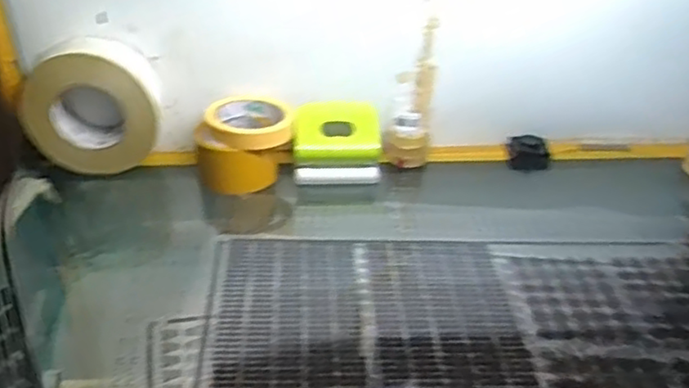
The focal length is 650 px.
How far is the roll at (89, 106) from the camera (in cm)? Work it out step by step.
Edges: (16, 106), (161, 106)
Physical size ≈ 16.6 cm
Size in the image = 161 − 16 = 145 px
Distance from the camera = focal length × physical size / size in the image = 650 × 16.6 / 145 = 74.4 cm
